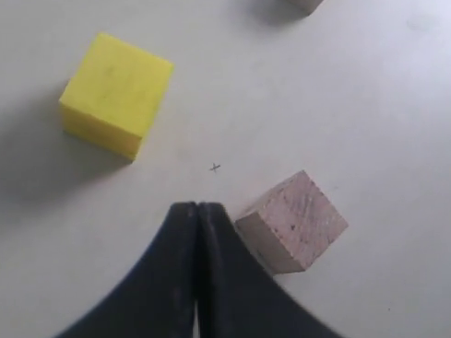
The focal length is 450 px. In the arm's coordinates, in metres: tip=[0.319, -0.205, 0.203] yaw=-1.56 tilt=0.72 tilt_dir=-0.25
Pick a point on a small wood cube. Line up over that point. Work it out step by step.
Small wood cube: pixel (293, 223)
Spot straight below the gripper: (130, 259)
Gap right in the picture ≈ 0.105 m
Gap up in the picture ≈ 0.023 m
Picture right, in the arm's axes = (cos(yaw), sin(yaw)) = (cos(-1.56), sin(-1.56)) = (0.011, -1.000)
Picture up, in the arm's axes = (-sin(yaw), cos(yaw)) = (1.000, 0.011)
Move = gap right × picture right + gap up × picture up = 0.105 × (0.011, -1.000) + 0.023 × (1.000, 0.011) = (0.024, -0.105) m
New position = tip + move = (0.319, -0.205) + (0.024, -0.105) = (0.343, -0.310) m
Distance to move = √(0.024² + (-0.105)²) = 0.108 m
Already lined up (within 0.02 m)? 0.108 ≥ 0.02, so no
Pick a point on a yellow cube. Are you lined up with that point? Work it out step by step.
Yellow cube: pixel (109, 103)
Spot straight below the gripper: (130, 259)
Gap right in the picture ≈ -0.024 m
Gap up in the picture ≈ 0.097 m
Picture right, in the arm's axes = (cos(yaw), sin(yaw)) = (cos(-1.56), sin(-1.56)) = (0.011, -1.000)
Picture up, in the arm's axes = (-sin(yaw), cos(yaw)) = (1.000, 0.011)
Move = gap right × picture right + gap up × picture up = -0.024 × (0.011, -1.000) + 0.097 × (1.000, 0.011) = (0.097, 0.025) m
New position = tip + move = (0.319, -0.205) + (0.097, 0.025) = (0.416, -0.180) m
Distance to move = √(0.097² + 0.025²) = 0.100 m
Lined up (within 0.02 m)? 0.100 ≥ 0.02, so no
